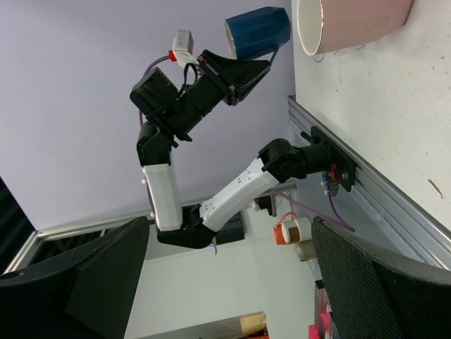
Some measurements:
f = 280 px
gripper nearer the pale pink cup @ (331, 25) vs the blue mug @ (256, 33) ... the pale pink cup
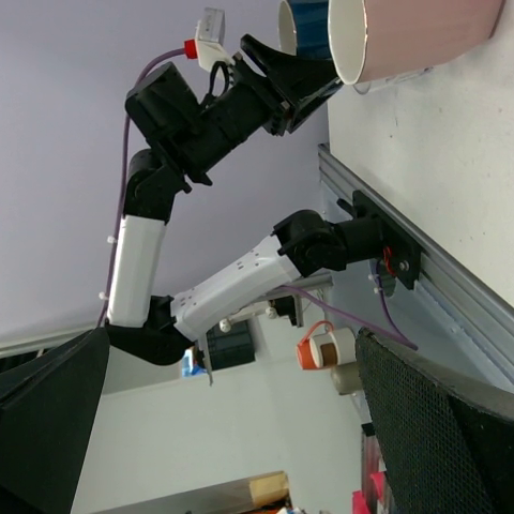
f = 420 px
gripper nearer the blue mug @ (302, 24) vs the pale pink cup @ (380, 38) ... the pale pink cup
